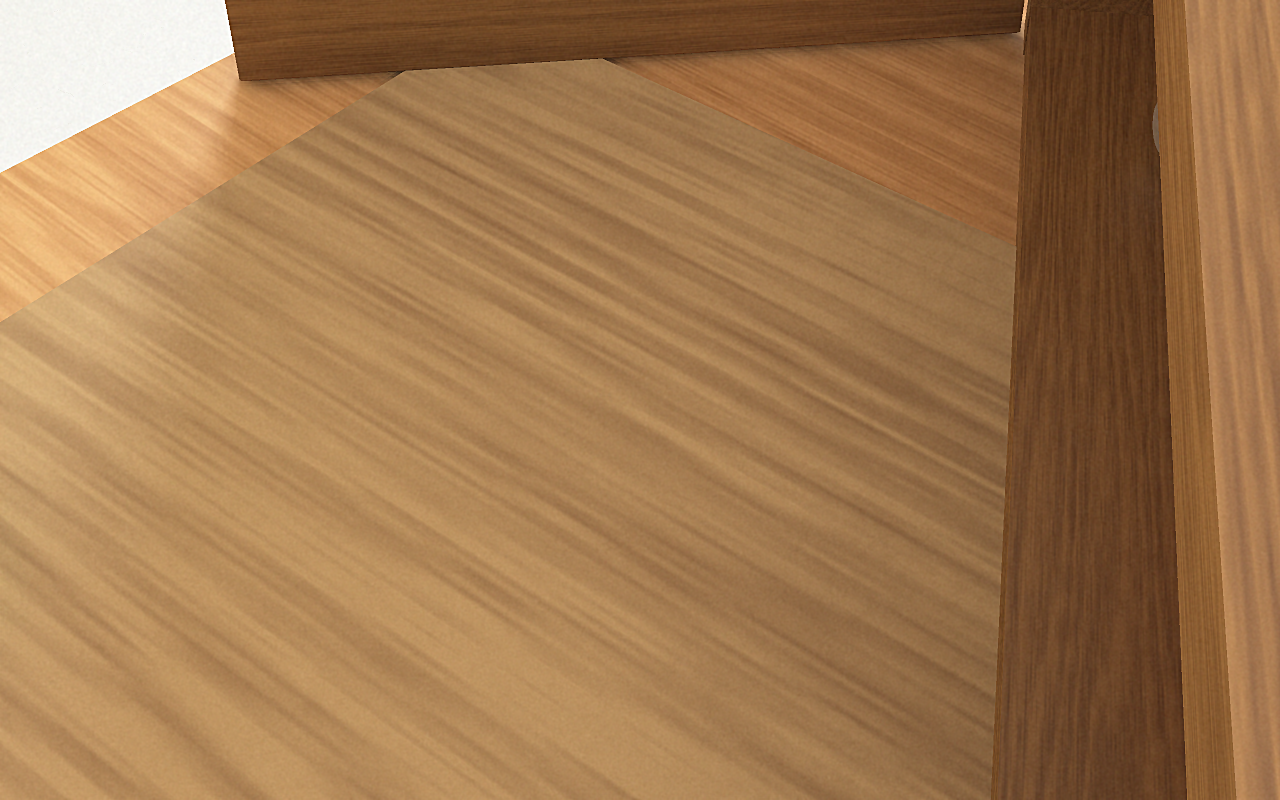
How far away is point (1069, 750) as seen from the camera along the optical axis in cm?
38.1

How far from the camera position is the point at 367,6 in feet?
1.872

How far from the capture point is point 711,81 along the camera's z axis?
58.6 centimetres

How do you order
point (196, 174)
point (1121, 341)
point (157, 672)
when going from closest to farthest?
point (157, 672), point (1121, 341), point (196, 174)

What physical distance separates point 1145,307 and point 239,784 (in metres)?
0.248

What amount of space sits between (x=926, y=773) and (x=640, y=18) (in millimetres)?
275

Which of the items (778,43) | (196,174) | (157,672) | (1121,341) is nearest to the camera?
(157,672)

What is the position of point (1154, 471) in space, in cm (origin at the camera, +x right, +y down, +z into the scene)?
(11.8, 1.6, 43.7)

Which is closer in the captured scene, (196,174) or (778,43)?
(196,174)

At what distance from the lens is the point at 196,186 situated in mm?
550

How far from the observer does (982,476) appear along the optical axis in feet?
1.502

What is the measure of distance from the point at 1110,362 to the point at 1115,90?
11.8 centimetres

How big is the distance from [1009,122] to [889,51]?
0.050 metres

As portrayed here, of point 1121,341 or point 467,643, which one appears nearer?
point 467,643

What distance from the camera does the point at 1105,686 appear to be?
0.393 metres

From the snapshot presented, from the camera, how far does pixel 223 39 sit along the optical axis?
176.5cm

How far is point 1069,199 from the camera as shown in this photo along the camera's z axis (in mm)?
512

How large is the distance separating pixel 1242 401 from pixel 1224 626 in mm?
27

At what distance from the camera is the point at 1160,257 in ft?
1.619

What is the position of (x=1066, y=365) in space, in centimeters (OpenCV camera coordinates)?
(10.4, -0.8, 46.4)

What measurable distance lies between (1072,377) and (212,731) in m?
0.216

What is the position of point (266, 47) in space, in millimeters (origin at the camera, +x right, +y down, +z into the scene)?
(-113, -106, 577)

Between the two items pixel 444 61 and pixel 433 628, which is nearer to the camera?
pixel 433 628
